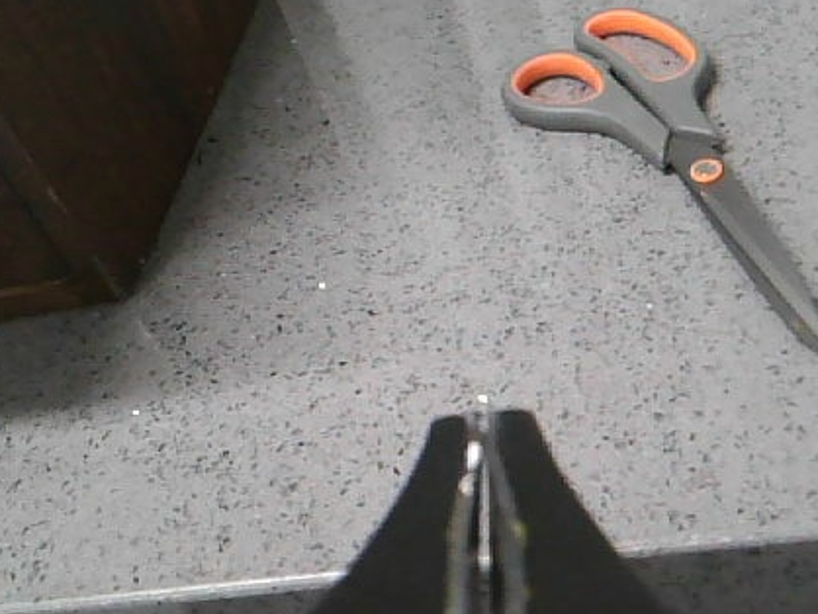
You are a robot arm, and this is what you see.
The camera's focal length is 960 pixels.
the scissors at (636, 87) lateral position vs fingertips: 6.4 cm to the right
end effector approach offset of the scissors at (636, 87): 26.9 cm
